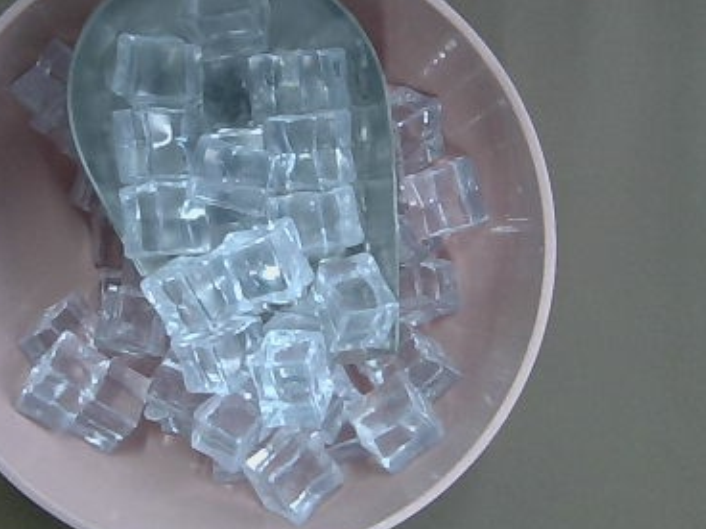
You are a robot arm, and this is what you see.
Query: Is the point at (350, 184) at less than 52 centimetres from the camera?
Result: yes
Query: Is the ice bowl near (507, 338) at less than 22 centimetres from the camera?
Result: no
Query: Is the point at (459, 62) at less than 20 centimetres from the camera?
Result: no
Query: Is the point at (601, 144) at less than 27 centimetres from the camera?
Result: no
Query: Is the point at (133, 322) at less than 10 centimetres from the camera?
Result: no
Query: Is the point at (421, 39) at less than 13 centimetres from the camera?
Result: no
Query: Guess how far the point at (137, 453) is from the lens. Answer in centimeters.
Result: The camera is 31.9 centimetres from the point at (137, 453).
